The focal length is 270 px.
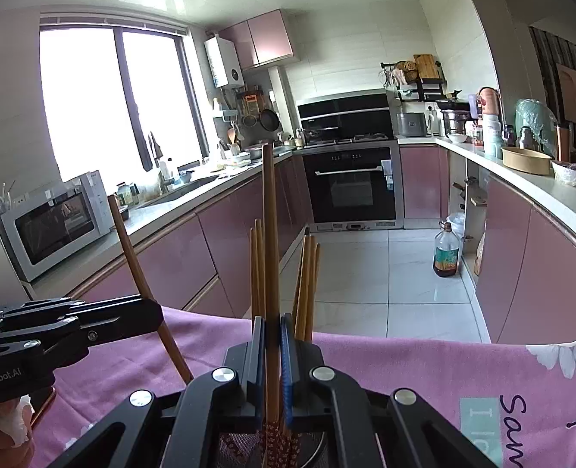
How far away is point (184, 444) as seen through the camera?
0.04 m

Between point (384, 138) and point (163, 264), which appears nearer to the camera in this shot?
point (163, 264)

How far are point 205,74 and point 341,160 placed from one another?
145.9cm

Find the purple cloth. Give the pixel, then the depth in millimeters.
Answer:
[420,375], 235 millimeters

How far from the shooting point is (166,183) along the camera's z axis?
151.0 centimetres

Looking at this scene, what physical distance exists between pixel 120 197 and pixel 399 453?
1.60m

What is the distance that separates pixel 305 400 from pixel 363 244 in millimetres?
2146

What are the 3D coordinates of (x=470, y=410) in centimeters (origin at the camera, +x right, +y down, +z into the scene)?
(19.1, 17.0, 17.5)

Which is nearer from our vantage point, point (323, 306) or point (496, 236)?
point (496, 236)

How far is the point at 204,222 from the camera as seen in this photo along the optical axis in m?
1.12

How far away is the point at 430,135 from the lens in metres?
1.94

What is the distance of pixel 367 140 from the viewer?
2.09 m

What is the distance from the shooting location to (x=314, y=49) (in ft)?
7.39

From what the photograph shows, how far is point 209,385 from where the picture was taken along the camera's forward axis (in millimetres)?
65

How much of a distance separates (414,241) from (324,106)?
1.53 m

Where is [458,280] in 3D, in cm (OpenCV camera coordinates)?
(109.5, 26.7, 142.2)

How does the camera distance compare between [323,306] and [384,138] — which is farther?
[384,138]

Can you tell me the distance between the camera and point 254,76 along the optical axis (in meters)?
2.51
